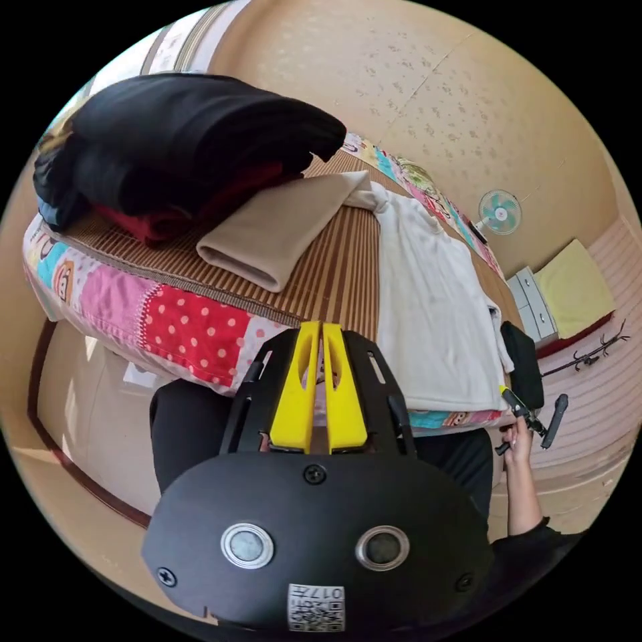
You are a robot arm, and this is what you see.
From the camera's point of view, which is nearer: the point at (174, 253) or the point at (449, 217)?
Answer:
Going with the point at (174, 253).
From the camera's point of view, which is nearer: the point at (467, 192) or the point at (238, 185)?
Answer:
Going with the point at (238, 185).
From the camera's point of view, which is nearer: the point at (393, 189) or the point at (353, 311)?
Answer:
Going with the point at (353, 311).
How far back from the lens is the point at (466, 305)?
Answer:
The point at (466, 305) sits about 47.3 cm away.
